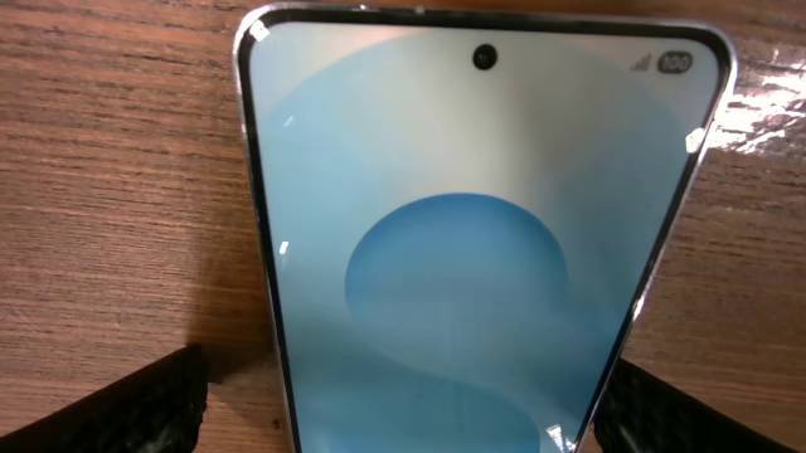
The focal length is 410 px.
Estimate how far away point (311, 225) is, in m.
0.07
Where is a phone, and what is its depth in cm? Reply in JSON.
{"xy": [476, 140], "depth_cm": 6.3}
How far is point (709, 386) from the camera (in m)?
0.10
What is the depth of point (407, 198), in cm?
6.7
